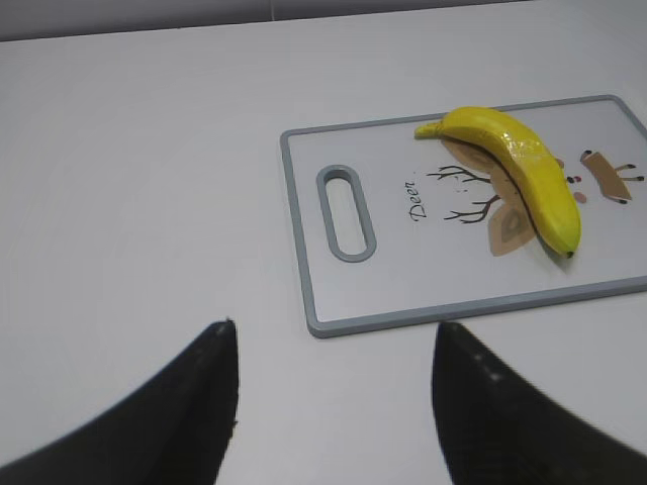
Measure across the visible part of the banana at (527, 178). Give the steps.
Physical size: about 15.6 cm
Edge pixels: (448, 113), (579, 220)
Size in pixels = sqrt((579 - 448)^2 + (220 - 113)^2) = 169 px
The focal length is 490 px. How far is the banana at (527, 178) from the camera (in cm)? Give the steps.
Distance from the camera = focal length * physical size / size in pixels = 490 * 15.6 / 169 = 45.2 cm
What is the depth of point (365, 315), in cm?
37.4
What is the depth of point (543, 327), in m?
0.371
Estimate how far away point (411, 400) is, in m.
0.339
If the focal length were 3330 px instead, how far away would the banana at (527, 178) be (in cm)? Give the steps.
Distance from the camera = focal length * physical size / size in pixels = 3330 * 15.6 / 169 = 307.4 cm
